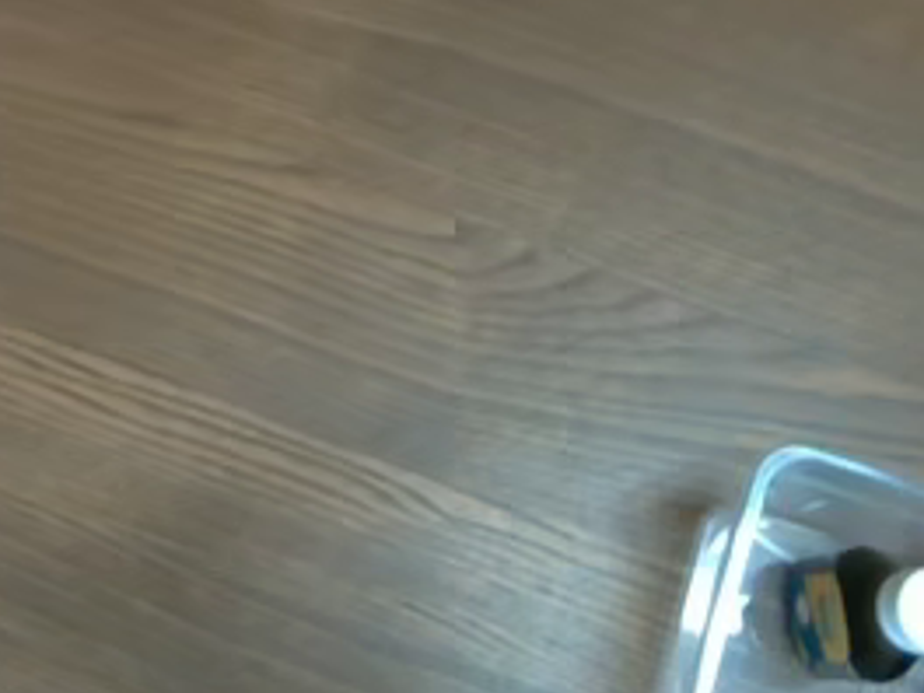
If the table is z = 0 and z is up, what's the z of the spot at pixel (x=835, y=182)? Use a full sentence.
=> Relative to the table, the height of the spot at pixel (x=835, y=182) is 0.0 centimeters.
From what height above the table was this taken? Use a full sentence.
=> The lens's height over the table is 52.4 centimeters.
